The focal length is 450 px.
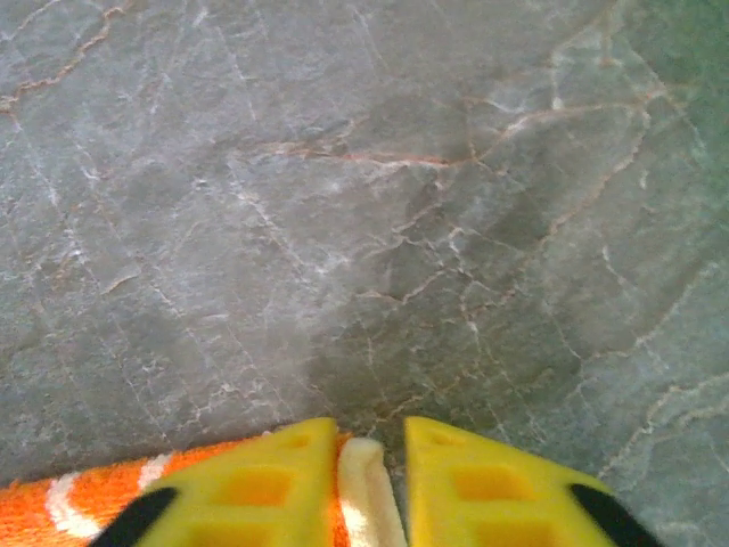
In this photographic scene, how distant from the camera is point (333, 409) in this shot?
0.317 feet

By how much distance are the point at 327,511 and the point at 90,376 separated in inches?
2.91

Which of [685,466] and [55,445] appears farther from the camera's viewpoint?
[55,445]

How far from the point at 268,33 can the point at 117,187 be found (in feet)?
0.158

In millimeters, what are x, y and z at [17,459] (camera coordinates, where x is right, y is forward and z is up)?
(-94, 119, -51)

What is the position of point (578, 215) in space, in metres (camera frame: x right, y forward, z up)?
(0.038, 0.081, 0.010)

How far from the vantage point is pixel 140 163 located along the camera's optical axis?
0.098 m

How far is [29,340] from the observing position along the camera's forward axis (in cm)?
11.2

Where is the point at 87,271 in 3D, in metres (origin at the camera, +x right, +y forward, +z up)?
(-0.067, 0.105, 0.000)

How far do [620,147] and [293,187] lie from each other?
6.2 centimetres

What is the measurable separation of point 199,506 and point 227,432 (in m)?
0.045

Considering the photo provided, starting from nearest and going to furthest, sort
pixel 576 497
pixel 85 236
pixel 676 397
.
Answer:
1. pixel 576 497
2. pixel 676 397
3. pixel 85 236

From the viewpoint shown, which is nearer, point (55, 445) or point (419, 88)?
point (419, 88)

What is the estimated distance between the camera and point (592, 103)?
78 millimetres

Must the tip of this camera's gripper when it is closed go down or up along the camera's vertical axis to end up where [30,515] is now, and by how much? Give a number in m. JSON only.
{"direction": "down", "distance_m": 0.026}

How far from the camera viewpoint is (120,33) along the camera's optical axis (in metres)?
0.095

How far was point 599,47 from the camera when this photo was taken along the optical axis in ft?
0.251

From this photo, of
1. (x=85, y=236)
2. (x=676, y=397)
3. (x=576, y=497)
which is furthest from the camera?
(x=85, y=236)

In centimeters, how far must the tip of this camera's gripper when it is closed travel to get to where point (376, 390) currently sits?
1.0

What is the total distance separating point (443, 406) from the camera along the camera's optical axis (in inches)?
3.59

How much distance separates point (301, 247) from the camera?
0.306 ft

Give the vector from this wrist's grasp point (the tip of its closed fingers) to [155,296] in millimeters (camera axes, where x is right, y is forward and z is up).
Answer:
(-50, 9, 29)

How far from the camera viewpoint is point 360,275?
0.299 ft

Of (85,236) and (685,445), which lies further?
(85,236)

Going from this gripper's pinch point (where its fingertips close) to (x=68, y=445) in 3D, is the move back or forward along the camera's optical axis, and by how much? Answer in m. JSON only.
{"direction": "forward", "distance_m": 0.021}

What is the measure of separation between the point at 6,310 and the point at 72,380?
25 millimetres

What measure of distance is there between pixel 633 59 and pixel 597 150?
0.016 m
